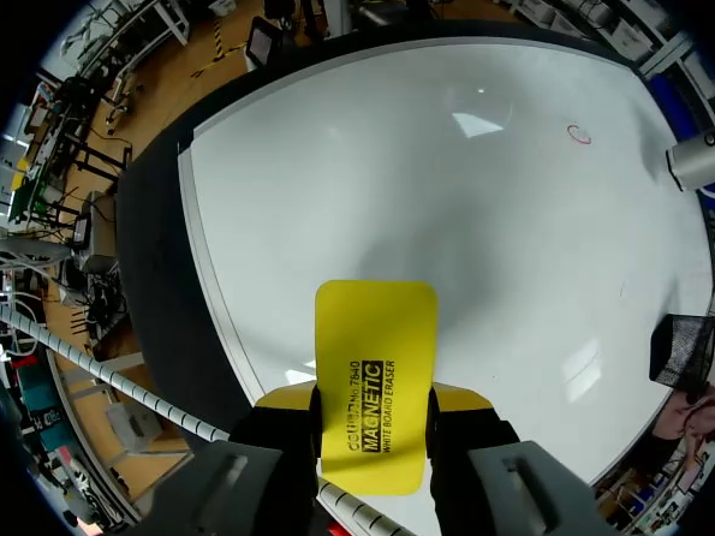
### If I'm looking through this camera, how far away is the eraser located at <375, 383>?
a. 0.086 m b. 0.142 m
a

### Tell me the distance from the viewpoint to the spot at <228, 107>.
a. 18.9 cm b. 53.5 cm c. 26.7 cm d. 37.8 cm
a

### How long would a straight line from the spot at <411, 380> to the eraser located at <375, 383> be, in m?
0.013 m

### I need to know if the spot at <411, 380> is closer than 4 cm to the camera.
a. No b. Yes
a

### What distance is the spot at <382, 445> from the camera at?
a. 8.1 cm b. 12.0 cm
a

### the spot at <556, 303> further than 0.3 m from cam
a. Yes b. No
b

